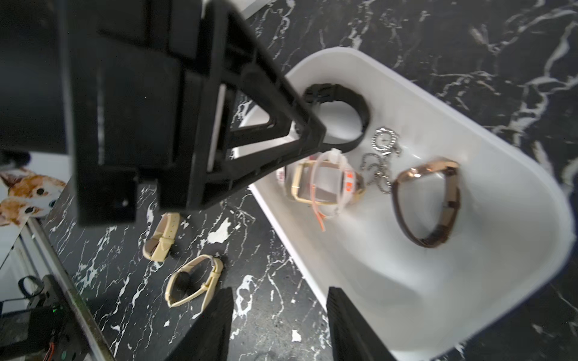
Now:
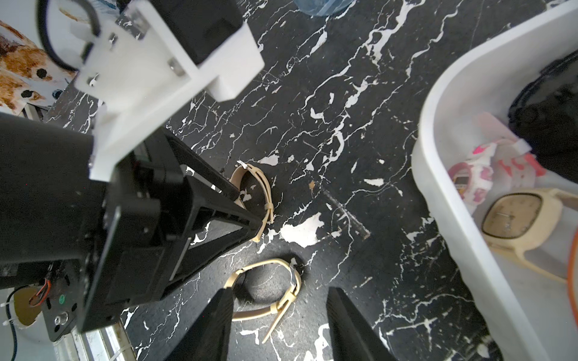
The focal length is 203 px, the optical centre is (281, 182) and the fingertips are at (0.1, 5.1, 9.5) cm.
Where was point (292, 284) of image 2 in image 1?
[213, 266]
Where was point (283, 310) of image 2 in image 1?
[209, 285]
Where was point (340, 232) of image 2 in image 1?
[239, 224]
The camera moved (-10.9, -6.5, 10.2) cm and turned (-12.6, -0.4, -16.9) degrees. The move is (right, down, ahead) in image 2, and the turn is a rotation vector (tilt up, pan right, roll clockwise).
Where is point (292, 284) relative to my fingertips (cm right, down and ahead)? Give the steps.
Match in image 1: (213, 266)
Lens distortion: small
With the camera's turn undone = (213, 266) rotated by (12.6, 0.4, 16.9) degrees = (204, 196)
Parallax in x = 204 - 292 = -88 px
Pixels from centre = 204 - 281 = -77 px
Depth = (focal length · move right - pixels from centre · move ahead) / parallax = (203 · (-10.9) - (-77) · 10.2) / (-88) = (-2212.7 - (-785.4)) / (-88) = -1427.3 / (-88) = 16.2 cm
Right of the camera ≈ 0.8 cm
Down from the camera ≈ 7.6 cm
From the fingertips = (right, down, depth) - fingertips = (0.8, 7.6, 16.2) - (0.1, 5.1, 9.5) = (0.7, 2.5, 6.7) cm
Between the fingers? no
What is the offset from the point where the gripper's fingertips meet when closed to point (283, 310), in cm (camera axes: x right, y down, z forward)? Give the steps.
Match in image 1: (209, 285)
Lens distortion: small
With the camera's turn undone = (209, 285) rotated by (12.6, 0.4, 16.9) degrees = (197, 212)
Parallax in y = 212 - 310 = -98 px
Pixels from centre = 212 - 182 = 30 px
Depth = (focal length · move down - pixels from centre · move ahead) / parallax = (203 · (-6.5) - 30 · 10.2) / (-98) = (-1319.5 - 306) / (-98) = -1625.5 / (-98) = 16.6 cm
Right of the camera ≈ 0.1 cm
Down from the camera ≈ 9.8 cm
From the fingertips = (right, down, depth) - fingertips = (0.1, 9.8, 16.6) - (0.1, 5.1, 9.5) = (0.0, 4.7, 7.1) cm
Between the fingers? no
